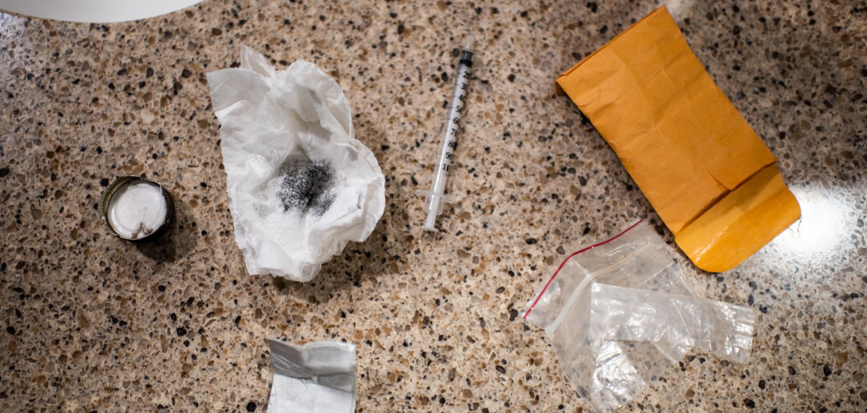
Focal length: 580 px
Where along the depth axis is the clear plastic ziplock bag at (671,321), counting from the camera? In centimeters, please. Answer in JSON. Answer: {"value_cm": 26.0}
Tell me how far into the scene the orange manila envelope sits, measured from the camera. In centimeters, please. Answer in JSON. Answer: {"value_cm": 26.5}
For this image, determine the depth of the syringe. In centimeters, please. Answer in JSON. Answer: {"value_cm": 26.5}
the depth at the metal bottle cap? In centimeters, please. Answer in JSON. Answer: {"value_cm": 25.4}
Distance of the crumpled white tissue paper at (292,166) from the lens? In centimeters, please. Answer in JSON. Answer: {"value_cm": 25.3}
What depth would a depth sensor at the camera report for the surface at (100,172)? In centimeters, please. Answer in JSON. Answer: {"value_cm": 26.9}
